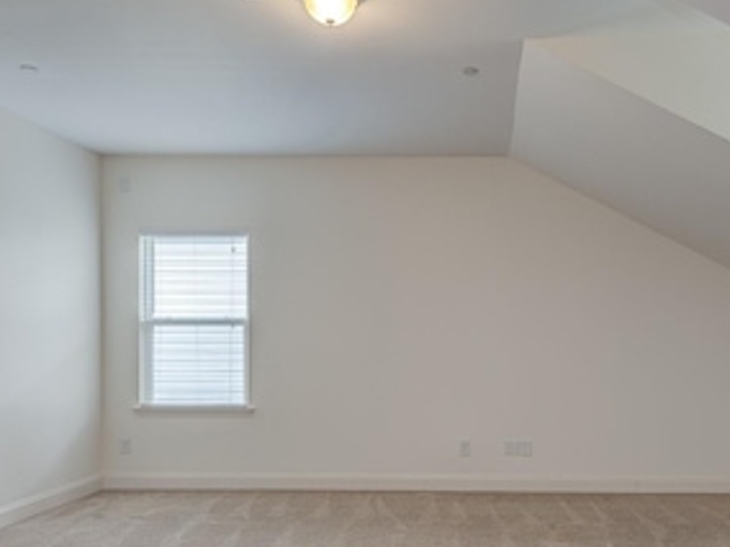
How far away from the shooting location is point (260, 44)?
450 centimetres

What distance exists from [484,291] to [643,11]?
3214 millimetres

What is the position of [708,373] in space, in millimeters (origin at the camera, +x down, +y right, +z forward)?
(775, 2672, 6466)

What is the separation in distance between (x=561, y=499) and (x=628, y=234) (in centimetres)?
212

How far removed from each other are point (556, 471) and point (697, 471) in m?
1.10

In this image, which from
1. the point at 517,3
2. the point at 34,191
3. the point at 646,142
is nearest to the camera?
the point at 517,3

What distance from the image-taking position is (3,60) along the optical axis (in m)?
4.94

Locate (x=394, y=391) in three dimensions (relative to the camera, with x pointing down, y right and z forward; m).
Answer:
(0.94, 0.24, 6.80)

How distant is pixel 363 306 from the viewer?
6889mm

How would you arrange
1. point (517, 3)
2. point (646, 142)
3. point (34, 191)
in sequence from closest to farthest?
point (517, 3)
point (646, 142)
point (34, 191)

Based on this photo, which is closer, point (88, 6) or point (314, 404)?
point (88, 6)

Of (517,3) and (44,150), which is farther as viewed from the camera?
(44,150)

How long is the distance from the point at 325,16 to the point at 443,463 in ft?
13.0

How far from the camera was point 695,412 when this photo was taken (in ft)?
21.1

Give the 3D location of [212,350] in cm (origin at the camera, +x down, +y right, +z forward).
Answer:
(63, -119, 705)

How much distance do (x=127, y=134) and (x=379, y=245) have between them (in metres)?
1.96

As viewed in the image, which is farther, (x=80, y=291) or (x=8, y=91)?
(x=80, y=291)

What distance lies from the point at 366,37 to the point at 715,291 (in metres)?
3.70

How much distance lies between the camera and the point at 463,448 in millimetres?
6678

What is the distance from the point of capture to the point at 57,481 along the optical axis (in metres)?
6.32

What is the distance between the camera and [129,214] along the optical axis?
7233mm

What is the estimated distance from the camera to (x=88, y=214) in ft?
23.1

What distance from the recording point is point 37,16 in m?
4.28
